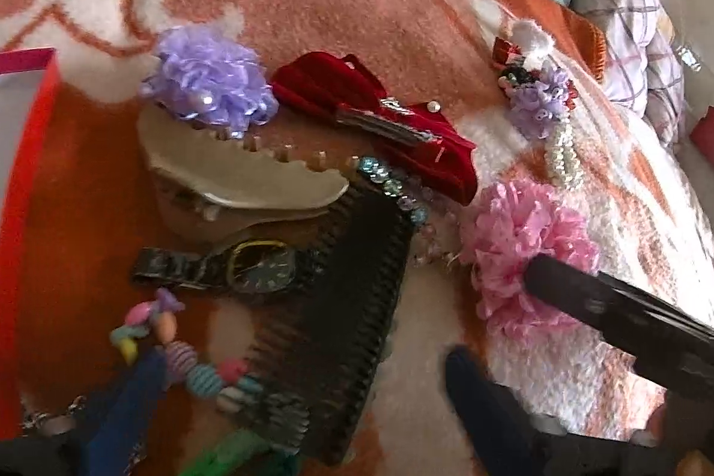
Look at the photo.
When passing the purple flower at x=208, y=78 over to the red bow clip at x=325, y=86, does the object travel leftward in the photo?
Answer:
no
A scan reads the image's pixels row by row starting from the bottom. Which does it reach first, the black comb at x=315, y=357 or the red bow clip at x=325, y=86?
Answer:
the black comb
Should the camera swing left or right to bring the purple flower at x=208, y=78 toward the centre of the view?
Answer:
left
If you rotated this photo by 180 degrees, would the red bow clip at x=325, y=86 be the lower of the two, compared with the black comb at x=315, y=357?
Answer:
yes
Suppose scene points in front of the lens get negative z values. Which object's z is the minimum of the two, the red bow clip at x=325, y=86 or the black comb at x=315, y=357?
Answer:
the red bow clip
